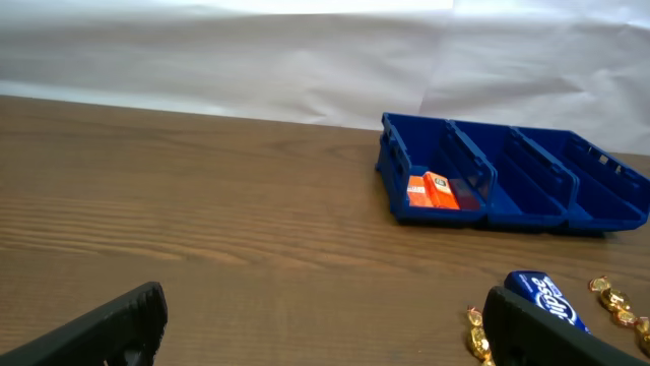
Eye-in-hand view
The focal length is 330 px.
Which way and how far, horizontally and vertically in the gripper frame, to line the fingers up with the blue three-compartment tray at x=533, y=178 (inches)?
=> Right: 10.2 in, then down: 4.3 in.
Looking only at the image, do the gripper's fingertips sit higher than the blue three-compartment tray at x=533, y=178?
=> No.
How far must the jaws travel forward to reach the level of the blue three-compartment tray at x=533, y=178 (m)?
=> 0.329 m.
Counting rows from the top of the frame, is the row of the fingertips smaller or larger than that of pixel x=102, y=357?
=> Smaller.
